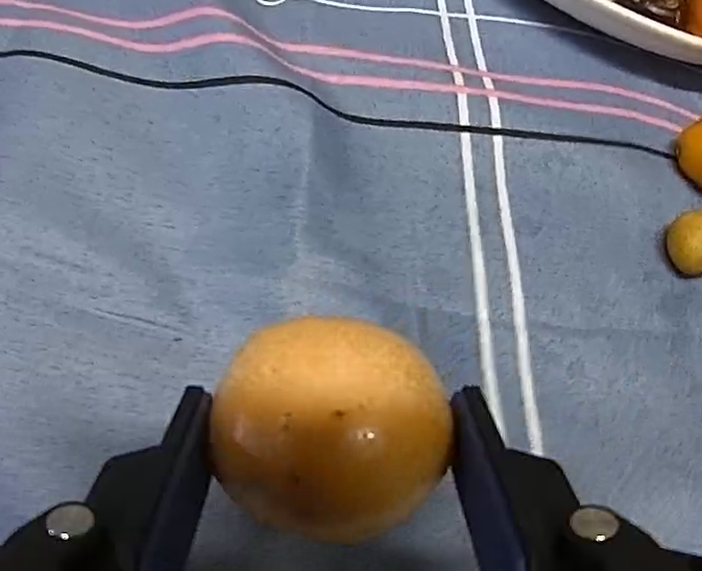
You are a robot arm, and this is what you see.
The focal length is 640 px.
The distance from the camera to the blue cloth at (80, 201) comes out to 0.207 meters.
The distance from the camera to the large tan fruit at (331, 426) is 0.106 meters.
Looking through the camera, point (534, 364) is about 0.208 meters away.
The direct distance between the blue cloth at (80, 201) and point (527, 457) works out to 0.172 meters.
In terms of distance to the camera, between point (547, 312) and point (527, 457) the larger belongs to point (547, 312).
